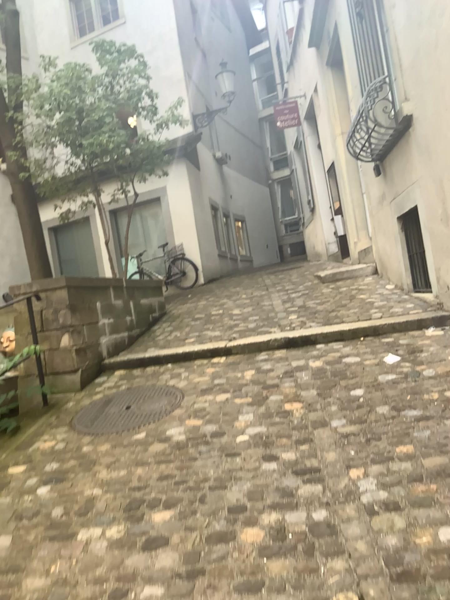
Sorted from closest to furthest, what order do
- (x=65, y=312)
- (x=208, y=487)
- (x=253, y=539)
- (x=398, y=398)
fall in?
1. (x=253, y=539)
2. (x=208, y=487)
3. (x=398, y=398)
4. (x=65, y=312)

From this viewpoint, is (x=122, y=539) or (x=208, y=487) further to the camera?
(x=208, y=487)

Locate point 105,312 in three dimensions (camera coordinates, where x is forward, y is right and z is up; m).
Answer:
(4.37, -1.03, -0.16)

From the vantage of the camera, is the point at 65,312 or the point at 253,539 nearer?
the point at 253,539

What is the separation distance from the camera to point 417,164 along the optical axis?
3914mm

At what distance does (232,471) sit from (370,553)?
76 cm

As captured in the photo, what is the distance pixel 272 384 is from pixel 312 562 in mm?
1556

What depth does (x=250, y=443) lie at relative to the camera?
249 centimetres

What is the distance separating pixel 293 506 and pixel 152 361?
2.32 m

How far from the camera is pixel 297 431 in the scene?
2.52 m

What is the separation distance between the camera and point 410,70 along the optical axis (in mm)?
3643

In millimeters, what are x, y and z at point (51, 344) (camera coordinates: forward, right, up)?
(3834, -1320, -391)

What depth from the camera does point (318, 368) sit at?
10.9ft

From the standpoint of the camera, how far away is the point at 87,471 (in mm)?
2463

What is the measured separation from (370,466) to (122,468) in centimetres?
116

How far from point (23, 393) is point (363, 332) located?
251 centimetres

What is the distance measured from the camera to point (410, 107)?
12.7 feet

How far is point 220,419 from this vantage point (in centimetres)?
279

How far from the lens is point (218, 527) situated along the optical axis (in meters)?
1.90

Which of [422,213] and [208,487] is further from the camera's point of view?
[422,213]

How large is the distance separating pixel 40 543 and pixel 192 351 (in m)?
2.25

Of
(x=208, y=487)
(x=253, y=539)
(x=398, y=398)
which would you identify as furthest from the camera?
(x=398, y=398)

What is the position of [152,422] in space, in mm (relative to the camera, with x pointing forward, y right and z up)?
(2896, -414, -743)
